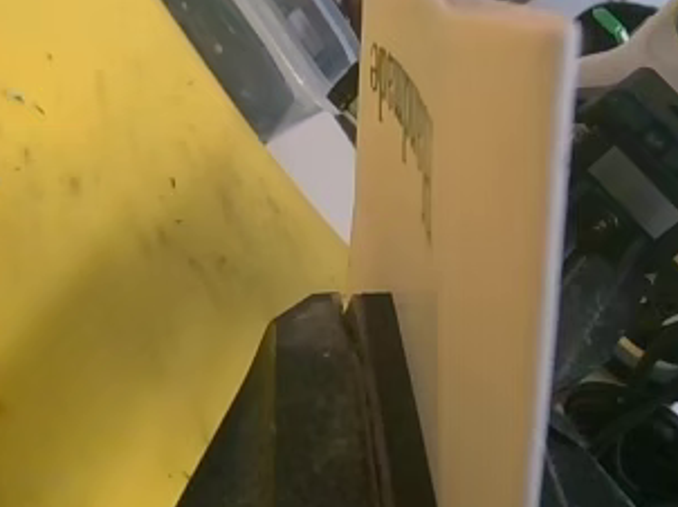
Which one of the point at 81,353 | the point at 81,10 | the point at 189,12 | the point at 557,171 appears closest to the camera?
the point at 557,171

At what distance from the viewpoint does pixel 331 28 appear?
45.3 cm

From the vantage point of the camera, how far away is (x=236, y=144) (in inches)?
12.54

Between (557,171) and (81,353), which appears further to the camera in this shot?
(81,353)

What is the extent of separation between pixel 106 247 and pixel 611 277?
0.11 m

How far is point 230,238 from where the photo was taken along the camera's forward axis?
270 millimetres

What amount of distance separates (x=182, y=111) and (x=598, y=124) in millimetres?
146

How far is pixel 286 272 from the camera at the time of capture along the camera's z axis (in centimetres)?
29.5

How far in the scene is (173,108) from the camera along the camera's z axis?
0.931 feet

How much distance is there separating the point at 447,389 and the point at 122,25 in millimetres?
249

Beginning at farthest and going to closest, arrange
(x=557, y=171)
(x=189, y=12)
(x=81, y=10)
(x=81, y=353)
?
(x=189, y=12)
(x=81, y=10)
(x=81, y=353)
(x=557, y=171)

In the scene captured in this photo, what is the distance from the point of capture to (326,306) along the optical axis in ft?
0.29

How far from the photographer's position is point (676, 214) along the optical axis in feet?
0.60

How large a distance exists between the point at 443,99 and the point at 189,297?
0.571 feet

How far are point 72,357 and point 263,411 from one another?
11.7cm

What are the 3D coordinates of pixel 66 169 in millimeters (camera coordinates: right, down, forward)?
(-66, -20, 210)

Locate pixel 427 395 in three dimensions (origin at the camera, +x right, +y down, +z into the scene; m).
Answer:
(0.006, 0.010, 0.065)

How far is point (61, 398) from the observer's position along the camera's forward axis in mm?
167

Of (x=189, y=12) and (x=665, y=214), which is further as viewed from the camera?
(x=189, y=12)

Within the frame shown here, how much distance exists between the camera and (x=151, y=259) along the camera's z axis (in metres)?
0.22

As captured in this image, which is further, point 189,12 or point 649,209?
point 189,12

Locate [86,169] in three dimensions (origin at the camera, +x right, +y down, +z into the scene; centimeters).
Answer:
(-6.3, -2.1, 21.7)
